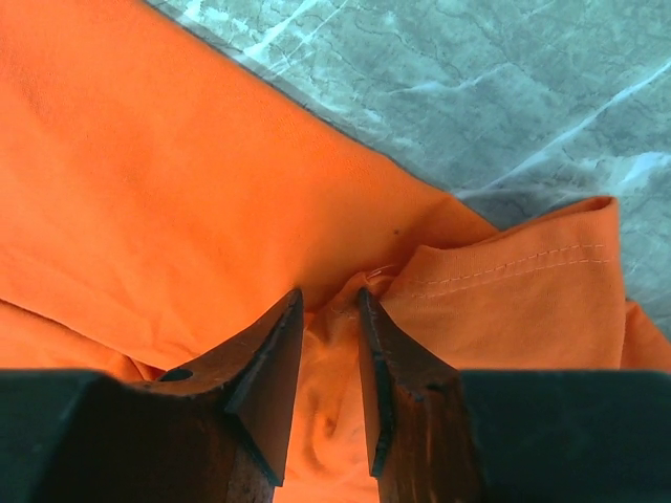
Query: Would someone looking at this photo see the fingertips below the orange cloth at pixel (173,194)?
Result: yes
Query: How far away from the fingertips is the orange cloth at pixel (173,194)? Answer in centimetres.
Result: 6.3
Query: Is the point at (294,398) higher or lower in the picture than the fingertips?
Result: lower
